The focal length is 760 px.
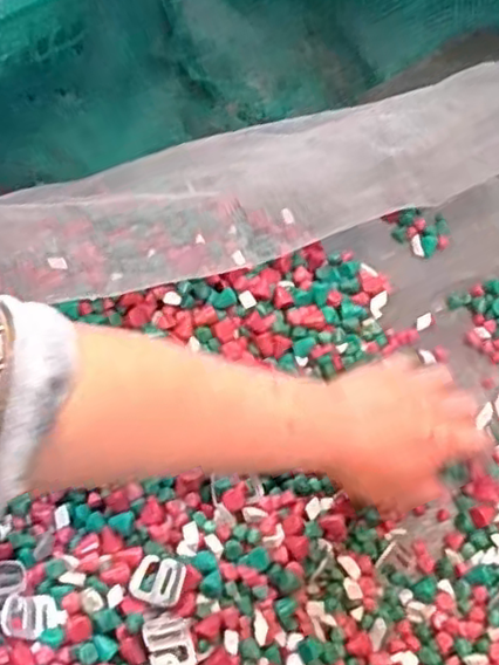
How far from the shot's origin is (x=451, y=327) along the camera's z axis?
0.58m

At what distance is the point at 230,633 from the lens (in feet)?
1.49

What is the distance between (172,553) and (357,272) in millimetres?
250

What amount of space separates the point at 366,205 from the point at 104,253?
0.19 m

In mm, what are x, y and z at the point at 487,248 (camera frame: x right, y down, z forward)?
(189, -68, 596)

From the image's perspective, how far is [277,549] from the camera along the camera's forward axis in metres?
0.49

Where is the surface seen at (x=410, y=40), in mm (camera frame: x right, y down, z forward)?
(170, -308, 775)

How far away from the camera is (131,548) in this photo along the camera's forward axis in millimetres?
483

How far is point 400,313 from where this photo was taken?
0.58 m

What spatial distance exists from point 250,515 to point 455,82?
13.60 inches

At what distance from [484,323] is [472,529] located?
0.503 feet

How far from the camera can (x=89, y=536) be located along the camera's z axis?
1.604 feet

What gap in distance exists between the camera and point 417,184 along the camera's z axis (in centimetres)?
52.5

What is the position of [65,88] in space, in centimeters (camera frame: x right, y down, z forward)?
(-14.2, -19.0, 57.5)

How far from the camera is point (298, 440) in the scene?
0.40 meters

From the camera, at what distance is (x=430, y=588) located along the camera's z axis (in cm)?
51.0

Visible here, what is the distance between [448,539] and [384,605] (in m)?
0.06
